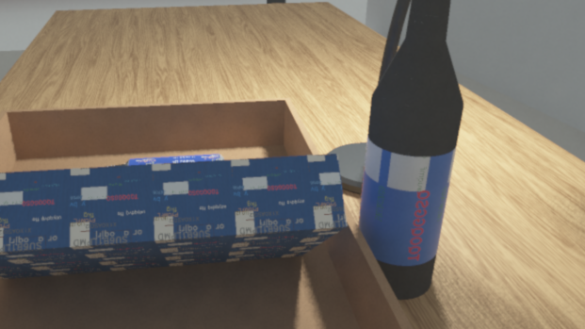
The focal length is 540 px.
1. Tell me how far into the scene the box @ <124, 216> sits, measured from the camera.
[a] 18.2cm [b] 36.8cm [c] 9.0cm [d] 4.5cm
b
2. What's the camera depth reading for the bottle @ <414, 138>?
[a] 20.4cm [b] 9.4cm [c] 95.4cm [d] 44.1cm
d
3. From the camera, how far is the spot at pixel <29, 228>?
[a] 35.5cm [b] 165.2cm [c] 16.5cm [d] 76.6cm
a
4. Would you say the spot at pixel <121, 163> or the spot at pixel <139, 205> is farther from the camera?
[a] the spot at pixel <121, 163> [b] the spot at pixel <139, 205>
a
